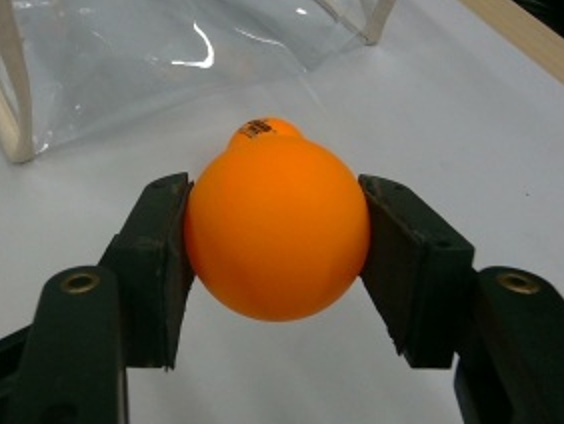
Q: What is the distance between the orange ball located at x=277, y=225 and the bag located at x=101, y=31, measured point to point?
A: Approximately 23.3 centimetres
